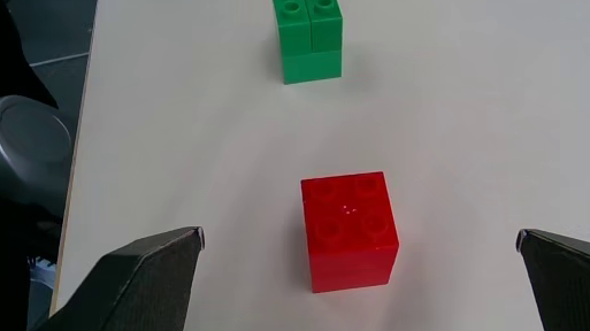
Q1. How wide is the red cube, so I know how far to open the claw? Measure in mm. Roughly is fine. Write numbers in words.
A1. Twenty-nine millimetres

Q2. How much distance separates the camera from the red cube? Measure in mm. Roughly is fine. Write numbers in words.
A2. One hundred fifty-six millimetres

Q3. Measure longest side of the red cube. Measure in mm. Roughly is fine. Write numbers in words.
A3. Forty-two millimetres

